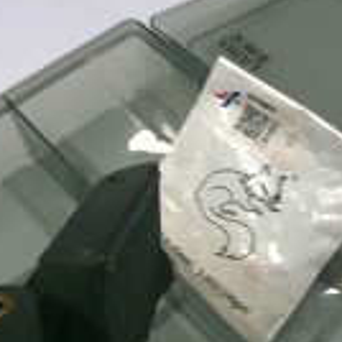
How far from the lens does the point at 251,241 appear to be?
19.9 centimetres

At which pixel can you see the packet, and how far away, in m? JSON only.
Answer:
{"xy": [261, 205], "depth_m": 0.199}

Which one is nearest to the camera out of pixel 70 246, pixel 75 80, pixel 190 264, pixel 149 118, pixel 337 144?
pixel 70 246

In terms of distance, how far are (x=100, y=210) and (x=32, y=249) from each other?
0.155 meters

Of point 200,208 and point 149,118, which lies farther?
point 149,118

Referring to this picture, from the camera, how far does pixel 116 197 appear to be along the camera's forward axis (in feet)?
0.294

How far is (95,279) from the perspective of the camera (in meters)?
0.072

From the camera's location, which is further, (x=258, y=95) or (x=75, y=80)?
(x=75, y=80)

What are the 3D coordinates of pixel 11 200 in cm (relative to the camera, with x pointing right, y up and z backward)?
(-6.6, -1.2, -24.6)

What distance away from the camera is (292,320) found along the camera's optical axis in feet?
0.664

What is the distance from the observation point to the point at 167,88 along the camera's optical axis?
27.4cm

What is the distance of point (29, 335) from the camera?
0.066m

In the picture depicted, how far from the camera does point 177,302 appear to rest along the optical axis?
212 mm

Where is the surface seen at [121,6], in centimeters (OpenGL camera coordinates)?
(-2.6, 9.1, -31.3)

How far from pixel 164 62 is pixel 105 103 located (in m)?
0.034

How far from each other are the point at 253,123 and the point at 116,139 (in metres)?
0.078

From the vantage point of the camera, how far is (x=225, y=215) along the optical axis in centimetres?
20.5
